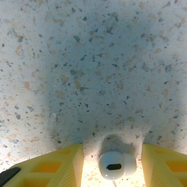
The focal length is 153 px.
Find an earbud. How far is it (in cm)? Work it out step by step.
Position in the image: (117, 166)
Edge pixels: (117, 152), (117, 178)
Size in the image = 178 − 152 = 26 px
Actual size ≈ 1.4 cm
Depth = focal length × actual size / size in the image = 153 × 1.4 / 26 = 8.2 cm
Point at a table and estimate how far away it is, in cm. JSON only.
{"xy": [102, 58], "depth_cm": 7.1}
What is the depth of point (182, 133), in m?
0.086
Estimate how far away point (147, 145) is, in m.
0.086
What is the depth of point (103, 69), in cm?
7.3
